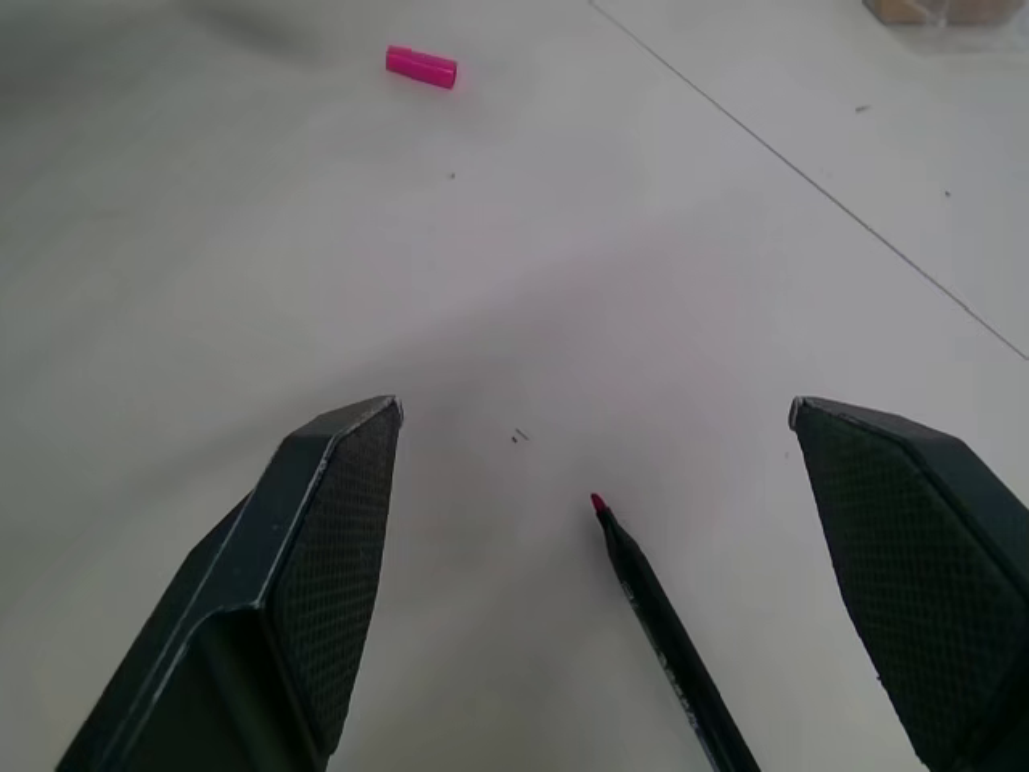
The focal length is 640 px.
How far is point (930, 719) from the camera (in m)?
0.07
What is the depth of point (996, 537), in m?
0.06
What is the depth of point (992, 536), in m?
0.06
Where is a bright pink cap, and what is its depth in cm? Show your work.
Location: (438, 71)
Edges: (385, 57), (455, 76)
Apparent size = √((455 - 385)² + (76 - 57)²) = 73 px
Real size ≈ 3.4 cm
Depth = focal length · real size / apparent size = 640 · 3.4 / 73 = 29.8 cm
